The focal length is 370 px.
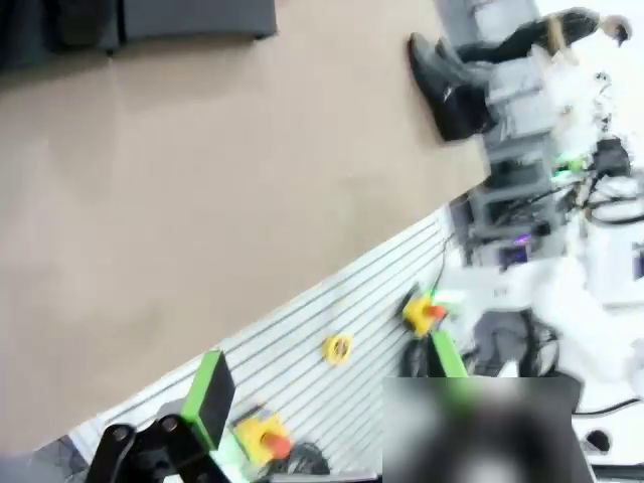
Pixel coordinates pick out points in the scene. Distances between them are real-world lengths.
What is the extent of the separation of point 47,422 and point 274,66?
0.558m

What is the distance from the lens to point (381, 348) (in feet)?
2.767

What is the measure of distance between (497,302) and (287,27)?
781 millimetres

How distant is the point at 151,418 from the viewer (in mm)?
487

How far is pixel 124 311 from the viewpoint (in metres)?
0.358

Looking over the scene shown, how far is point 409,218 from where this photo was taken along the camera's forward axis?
0.705m

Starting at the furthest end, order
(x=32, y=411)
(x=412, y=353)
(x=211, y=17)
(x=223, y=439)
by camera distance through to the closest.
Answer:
1. (x=412, y=353)
2. (x=223, y=439)
3. (x=211, y=17)
4. (x=32, y=411)

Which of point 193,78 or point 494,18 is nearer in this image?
point 193,78

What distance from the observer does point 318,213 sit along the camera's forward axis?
552 mm

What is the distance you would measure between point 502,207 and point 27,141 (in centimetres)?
304.9

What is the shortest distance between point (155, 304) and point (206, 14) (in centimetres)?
34.8

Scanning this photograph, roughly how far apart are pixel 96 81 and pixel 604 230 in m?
2.976

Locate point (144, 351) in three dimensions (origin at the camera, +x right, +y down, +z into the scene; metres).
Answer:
(-0.202, 0.117, 0.369)

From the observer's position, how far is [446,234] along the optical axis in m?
1.052

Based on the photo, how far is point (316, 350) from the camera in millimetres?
712

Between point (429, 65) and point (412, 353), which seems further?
point (412, 353)

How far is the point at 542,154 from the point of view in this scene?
7.038 feet

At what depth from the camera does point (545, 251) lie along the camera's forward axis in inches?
98.91

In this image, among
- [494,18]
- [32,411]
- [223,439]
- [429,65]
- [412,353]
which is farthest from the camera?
[494,18]

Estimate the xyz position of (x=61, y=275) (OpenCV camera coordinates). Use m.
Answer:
(-0.272, 0.028, 0.314)

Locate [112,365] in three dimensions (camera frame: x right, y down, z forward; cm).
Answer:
(-23.1, 12.9, 34.1)

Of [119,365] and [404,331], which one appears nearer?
[119,365]

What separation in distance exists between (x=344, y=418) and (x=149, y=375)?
51.3cm
